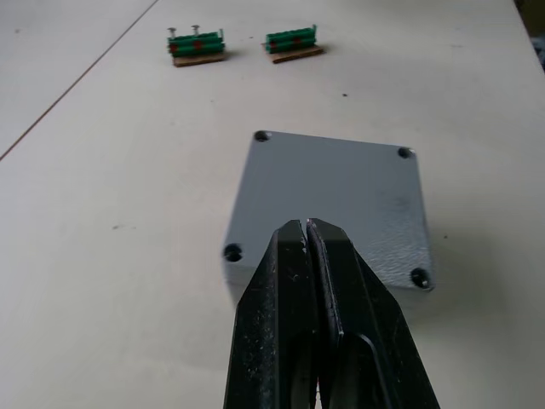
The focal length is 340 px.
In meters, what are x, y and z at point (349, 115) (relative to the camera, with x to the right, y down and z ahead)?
(0.058, -0.067, 0.255)

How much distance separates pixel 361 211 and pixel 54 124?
0.233 metres

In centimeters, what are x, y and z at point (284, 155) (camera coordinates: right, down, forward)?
(0.5, -2.2, 15.5)

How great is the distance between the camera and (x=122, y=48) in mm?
305

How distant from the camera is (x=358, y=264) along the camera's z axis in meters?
0.071

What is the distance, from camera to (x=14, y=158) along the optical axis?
0.224 m

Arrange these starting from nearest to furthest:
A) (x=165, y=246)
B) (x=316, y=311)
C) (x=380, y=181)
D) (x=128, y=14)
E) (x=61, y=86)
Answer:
(x=316, y=311)
(x=380, y=181)
(x=165, y=246)
(x=61, y=86)
(x=128, y=14)

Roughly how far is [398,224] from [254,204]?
59 millimetres

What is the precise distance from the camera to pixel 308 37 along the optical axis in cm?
29.7

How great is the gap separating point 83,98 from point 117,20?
117 mm

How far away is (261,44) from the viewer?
1.018 ft

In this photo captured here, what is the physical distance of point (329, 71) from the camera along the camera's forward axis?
28.9cm

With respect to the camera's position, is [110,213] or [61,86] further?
[61,86]

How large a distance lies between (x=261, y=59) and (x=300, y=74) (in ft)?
0.134

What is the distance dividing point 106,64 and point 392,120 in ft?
0.811

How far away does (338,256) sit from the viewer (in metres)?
0.072

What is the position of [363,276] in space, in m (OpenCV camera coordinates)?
(0.018, 0.015, 0.069)

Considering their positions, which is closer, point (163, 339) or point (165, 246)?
point (163, 339)

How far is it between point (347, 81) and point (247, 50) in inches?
3.83

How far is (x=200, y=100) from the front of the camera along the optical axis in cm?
26.4

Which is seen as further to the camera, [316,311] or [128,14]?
[128,14]

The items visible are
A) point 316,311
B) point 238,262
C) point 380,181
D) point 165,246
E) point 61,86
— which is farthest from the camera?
point 61,86

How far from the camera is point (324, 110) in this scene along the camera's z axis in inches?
10.16
